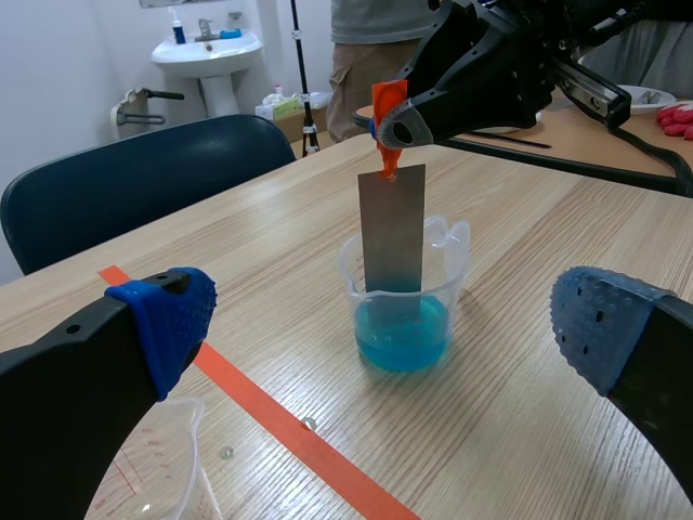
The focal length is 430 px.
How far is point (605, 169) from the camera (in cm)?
59.3
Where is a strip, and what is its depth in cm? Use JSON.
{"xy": [357, 488], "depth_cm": 25.7}
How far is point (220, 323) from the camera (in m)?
0.389
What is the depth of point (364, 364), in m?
0.337
